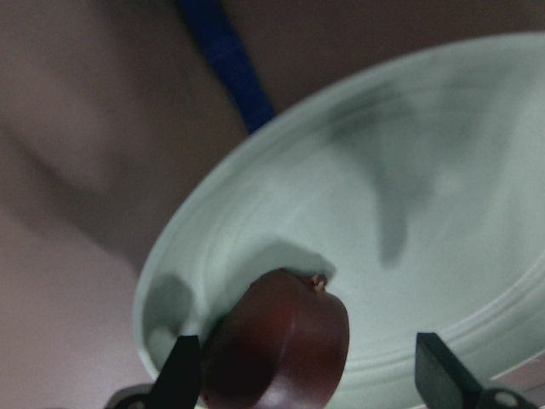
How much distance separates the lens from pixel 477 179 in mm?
140

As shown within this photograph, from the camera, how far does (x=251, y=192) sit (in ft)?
0.404

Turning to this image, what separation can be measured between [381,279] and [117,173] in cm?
11.4

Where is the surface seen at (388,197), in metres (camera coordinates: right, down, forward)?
(0.039, -0.002, 0.137)

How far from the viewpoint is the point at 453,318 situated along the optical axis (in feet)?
0.654

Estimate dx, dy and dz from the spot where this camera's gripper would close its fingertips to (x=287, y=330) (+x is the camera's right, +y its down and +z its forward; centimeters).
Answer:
(-0.8, -1.7, -3.0)

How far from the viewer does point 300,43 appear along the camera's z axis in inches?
3.95

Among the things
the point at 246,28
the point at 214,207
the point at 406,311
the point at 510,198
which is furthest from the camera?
the point at 406,311

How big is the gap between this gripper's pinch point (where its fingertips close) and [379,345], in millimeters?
63

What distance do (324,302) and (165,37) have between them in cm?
9.9

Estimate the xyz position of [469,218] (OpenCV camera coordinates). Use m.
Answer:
(0.075, 0.006, 0.153)

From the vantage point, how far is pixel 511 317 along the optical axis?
19.8cm

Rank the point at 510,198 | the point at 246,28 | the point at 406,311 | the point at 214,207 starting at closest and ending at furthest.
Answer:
the point at 246,28, the point at 214,207, the point at 510,198, the point at 406,311

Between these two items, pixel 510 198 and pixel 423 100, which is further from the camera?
pixel 510 198

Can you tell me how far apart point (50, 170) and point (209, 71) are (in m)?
0.053

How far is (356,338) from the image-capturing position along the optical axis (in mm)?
197

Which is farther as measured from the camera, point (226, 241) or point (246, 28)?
point (226, 241)

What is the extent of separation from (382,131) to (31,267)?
0.123 m

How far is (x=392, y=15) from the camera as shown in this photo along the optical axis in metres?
0.100

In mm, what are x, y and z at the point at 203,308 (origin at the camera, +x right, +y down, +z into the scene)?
(-28, 40, 152)

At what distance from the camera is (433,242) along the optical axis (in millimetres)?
159

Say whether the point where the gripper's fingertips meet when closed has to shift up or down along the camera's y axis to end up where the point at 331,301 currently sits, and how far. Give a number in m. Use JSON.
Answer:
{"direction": "up", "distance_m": 0.022}

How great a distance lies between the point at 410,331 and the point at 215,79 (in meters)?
0.162

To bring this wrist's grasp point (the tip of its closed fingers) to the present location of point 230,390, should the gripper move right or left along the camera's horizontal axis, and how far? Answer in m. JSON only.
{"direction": "left", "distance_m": 0.028}

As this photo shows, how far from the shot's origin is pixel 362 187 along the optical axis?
0.132 metres

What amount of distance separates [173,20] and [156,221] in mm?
64
